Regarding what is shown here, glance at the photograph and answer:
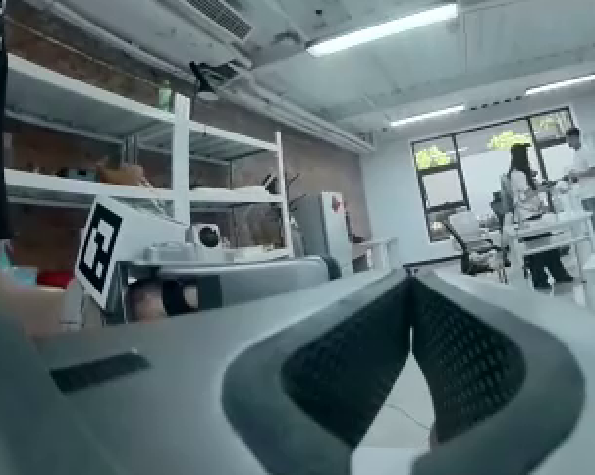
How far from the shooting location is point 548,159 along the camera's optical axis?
351.0cm

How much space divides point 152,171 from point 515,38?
3.721m

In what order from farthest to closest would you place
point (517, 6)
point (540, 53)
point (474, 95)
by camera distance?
point (474, 95), point (540, 53), point (517, 6)

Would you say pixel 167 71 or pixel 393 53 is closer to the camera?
pixel 167 71

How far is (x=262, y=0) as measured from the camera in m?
1.872

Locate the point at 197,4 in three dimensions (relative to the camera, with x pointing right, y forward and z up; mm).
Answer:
(-765, 1601, 1365)

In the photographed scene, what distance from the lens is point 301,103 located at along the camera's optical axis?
12.877 feet

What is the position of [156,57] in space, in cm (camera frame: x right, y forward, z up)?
(-116.0, 204.4, 121.2)

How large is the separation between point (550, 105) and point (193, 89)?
16.823 feet

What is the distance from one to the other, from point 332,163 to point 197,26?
319.8 centimetres

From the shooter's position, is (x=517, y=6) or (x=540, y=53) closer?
(x=517, y=6)

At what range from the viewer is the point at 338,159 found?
490.1cm

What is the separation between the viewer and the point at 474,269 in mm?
2666

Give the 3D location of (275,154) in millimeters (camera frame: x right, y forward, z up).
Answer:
(-197, 2467, 661)

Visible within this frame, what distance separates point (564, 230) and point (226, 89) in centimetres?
355.8

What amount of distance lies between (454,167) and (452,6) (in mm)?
3342

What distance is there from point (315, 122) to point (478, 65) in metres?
2.285

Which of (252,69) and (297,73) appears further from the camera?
(297,73)

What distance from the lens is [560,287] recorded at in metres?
2.327

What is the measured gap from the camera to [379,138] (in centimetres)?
490.9

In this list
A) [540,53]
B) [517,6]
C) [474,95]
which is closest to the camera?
[517,6]

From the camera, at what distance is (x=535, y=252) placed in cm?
207.8

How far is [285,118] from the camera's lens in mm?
3391
